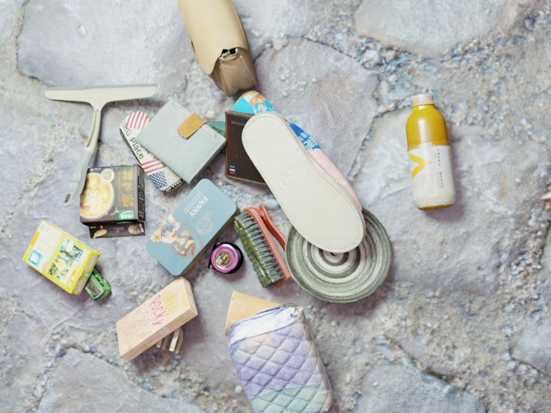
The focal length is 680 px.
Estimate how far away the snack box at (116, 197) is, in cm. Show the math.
Edges: (113, 165), (113, 237)
Physical span: about 13.2 cm
Apparent span = 237 - 165 = 72 px
Depth = focal length * physical span / apparent span = 680 * 13.2 / 72 = 124.7 cm
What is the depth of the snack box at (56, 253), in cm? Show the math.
Edges: (31, 240), (89, 276)
Physical span: about 12.5 cm
Apparent span = sqrt((89 - 31)^2 + (276 - 240)^2) = 68 px
Depth = focal length * physical span / apparent span = 680 * 12.5 / 68 = 125.0 cm
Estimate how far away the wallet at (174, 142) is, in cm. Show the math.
Edges: (152, 117), (209, 164)
Physical span: about 12.9 cm
Apparent span = sqrt((209 - 152)^2 + (164 - 117)^2) = 74 px
Depth = focal length * physical span / apparent span = 680 * 12.9 / 74 = 118.5 cm
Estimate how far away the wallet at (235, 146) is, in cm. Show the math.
Edges: (245, 112), (245, 182)
Physical span: about 12.0 cm
Apparent span = 182 - 112 = 70 px
Depth = focal length * physical span / apparent span = 680 * 12.0 / 70 = 116.6 cm
